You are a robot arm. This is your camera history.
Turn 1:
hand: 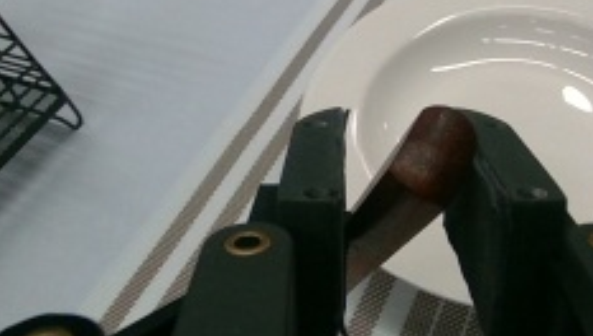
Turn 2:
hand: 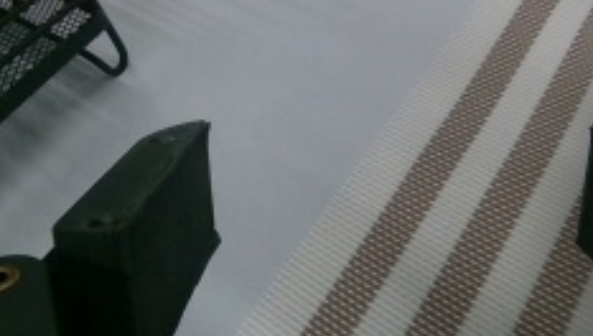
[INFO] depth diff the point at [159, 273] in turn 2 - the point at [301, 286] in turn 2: -7 cm
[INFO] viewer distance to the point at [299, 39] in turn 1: 38 cm
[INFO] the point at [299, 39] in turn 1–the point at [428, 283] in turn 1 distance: 22 cm
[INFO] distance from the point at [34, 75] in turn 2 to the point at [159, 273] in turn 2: 12 cm
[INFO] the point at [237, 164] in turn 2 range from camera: 18 cm
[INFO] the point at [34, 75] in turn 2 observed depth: 17 cm
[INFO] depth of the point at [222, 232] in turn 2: 17 cm
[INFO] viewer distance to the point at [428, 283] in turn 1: 21 cm
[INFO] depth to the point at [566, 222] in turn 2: 15 cm
